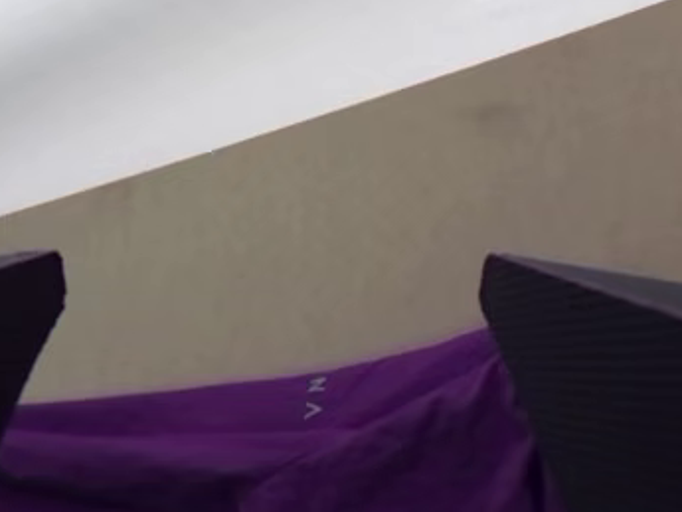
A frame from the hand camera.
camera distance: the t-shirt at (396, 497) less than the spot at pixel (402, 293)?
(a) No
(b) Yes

b

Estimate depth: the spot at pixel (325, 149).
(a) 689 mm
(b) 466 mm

b

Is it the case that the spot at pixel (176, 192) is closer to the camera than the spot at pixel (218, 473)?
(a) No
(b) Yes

a

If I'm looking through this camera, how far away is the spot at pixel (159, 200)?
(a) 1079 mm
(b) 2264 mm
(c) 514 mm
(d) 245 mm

c

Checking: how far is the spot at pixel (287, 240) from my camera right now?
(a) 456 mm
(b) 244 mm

a

